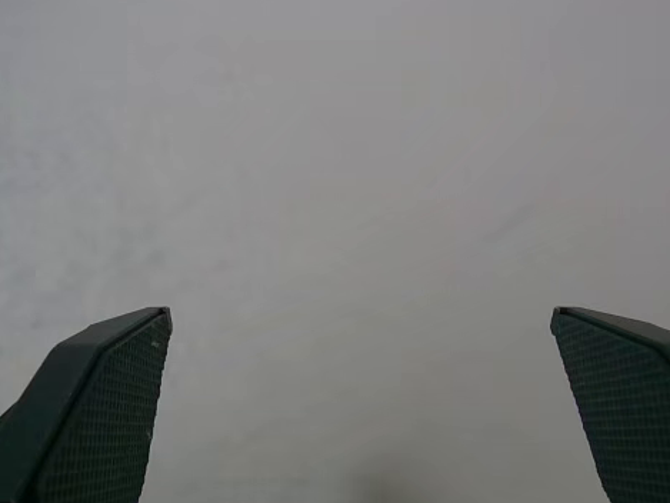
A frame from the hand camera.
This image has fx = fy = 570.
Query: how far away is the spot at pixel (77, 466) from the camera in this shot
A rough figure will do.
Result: 0.06 meters
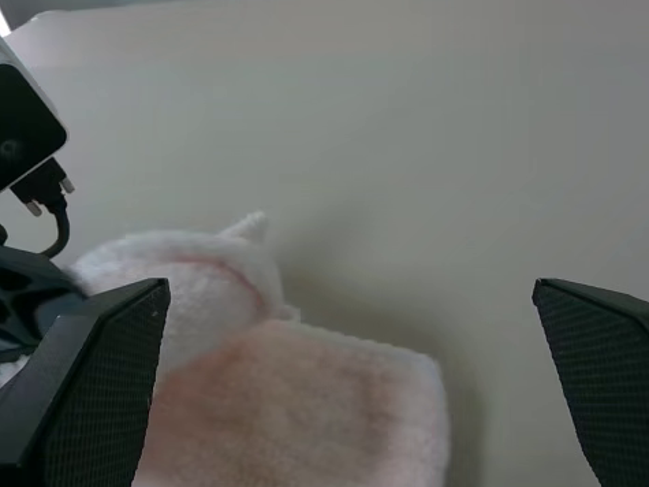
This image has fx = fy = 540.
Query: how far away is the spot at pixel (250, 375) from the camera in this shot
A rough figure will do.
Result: 0.21 meters
